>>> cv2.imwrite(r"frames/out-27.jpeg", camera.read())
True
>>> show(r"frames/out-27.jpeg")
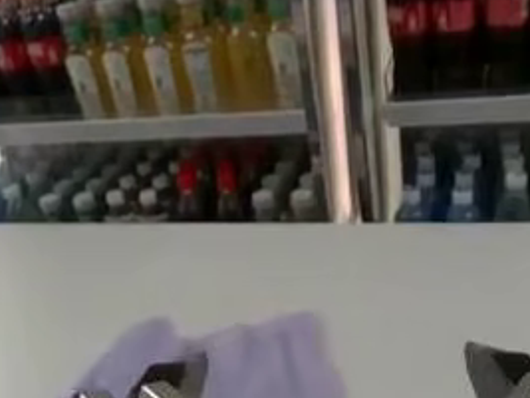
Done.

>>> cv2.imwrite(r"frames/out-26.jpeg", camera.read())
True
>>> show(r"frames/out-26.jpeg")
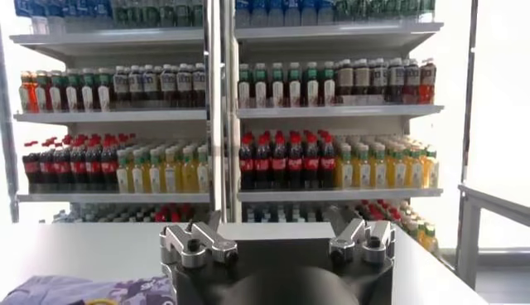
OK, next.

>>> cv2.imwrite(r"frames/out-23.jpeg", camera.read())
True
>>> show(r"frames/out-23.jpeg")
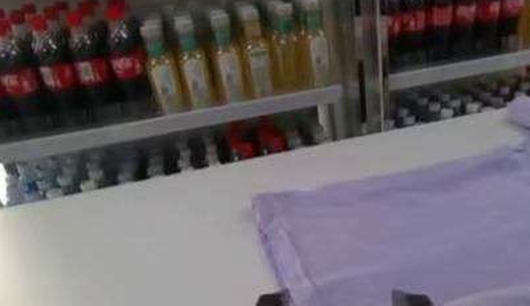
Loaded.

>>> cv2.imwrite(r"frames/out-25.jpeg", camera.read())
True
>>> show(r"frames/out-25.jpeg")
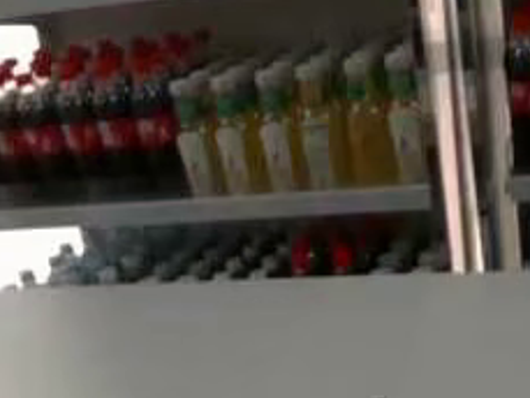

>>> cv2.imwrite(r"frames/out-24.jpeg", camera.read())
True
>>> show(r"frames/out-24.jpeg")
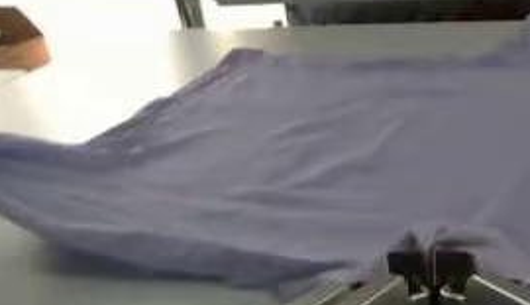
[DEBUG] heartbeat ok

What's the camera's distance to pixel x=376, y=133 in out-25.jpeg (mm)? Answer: 1196 millimeters
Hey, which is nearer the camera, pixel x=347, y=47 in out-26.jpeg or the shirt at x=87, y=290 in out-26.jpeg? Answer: the shirt at x=87, y=290 in out-26.jpeg
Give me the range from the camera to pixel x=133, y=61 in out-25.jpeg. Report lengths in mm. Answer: 1389 millimeters
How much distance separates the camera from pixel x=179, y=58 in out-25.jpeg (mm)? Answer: 1406 millimeters
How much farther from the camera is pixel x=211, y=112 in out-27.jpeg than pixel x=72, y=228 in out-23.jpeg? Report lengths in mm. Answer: 645 millimeters
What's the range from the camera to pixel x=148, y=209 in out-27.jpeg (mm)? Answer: 1195 millimeters
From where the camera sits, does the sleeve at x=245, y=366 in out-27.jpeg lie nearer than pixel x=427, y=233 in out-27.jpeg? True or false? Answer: true
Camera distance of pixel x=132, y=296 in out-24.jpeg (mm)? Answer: 433 millimeters
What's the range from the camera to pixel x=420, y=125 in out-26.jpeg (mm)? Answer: 1461 millimeters
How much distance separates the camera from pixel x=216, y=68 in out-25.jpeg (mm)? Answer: 1390 millimeters
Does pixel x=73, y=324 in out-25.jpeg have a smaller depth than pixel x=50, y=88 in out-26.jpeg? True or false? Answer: true
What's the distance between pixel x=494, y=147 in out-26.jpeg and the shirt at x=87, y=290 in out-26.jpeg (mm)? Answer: 1985 millimeters
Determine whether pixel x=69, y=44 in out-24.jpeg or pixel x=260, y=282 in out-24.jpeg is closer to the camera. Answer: pixel x=260, y=282 in out-24.jpeg
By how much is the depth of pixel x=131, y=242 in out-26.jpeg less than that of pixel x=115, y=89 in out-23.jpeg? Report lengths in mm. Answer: 460 millimeters
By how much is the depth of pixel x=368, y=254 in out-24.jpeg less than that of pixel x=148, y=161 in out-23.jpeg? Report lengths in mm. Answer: 818 millimeters
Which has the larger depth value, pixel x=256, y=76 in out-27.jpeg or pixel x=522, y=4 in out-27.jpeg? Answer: pixel x=256, y=76 in out-27.jpeg
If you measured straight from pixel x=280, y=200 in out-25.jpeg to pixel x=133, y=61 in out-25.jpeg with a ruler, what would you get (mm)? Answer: 356 millimeters
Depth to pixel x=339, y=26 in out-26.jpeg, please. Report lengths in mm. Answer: 1144 millimeters
